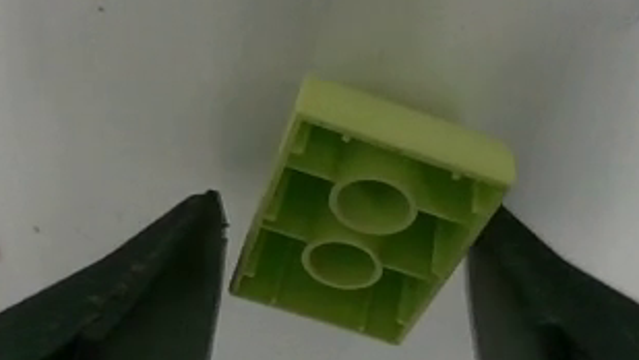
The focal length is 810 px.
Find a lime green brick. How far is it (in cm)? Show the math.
Location: (381, 195)
Endpoints: (271, 182), (463, 252)
Apparent span = √((463 − 271)² + (252 − 182)²) = 204 px
Real span ≈ 3.1 cm
Depth = focal length × real span / apparent span = 810 × 3.1 / 204 = 12.3 cm
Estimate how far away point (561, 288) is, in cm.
9.8
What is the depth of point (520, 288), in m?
0.098
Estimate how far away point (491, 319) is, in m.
0.113
